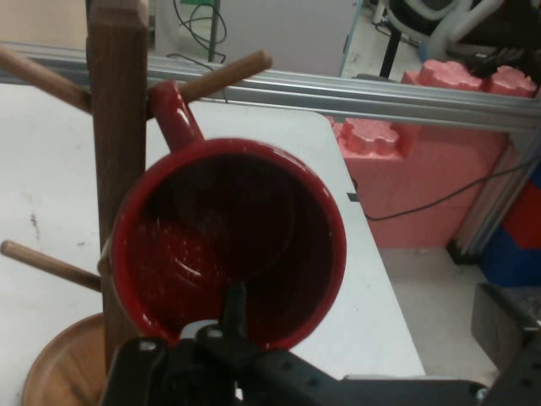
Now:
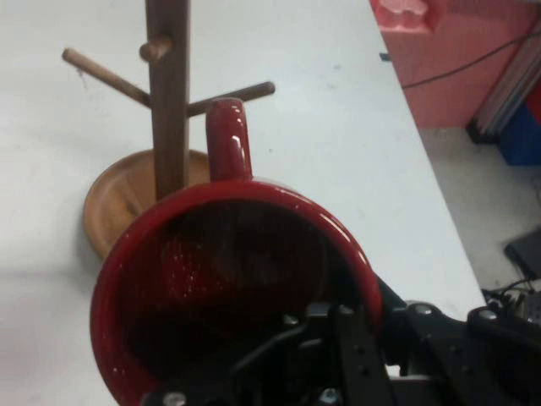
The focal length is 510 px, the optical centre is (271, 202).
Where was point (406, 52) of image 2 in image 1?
[380, 177]
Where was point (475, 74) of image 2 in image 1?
[450, 197]
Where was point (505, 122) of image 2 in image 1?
[484, 242]
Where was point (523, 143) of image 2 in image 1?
[505, 264]
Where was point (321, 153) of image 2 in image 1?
hidden
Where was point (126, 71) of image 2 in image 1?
[86, 222]
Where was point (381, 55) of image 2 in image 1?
[349, 195]
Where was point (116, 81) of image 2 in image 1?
[49, 271]
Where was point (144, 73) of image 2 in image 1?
hidden
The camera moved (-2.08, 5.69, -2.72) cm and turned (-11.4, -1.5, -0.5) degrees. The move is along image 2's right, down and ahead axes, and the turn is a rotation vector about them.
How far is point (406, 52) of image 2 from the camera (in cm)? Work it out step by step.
In image 1: (380, 177)
Lens distortion: small
With the camera's turn undone = (380, 177) rotated by (11.4, 1.5, 0.5) degrees = (398, 73)
Shift in y = 73 - 52 = 21 px
Pixels from centre = 73 - 202 = -129 px
Depth = (focal length * move down - pixels from centre * move ahead) / shift = (510 * 5.69 - (-129) * (-2.72)) / 21 = (2901.9 - 350.88) / 21 = 2551.02 / 21 = 121.5 cm
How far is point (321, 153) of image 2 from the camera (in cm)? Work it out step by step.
In image 1: hidden, so can't triangulate
Estimated depth: about 54.3 cm
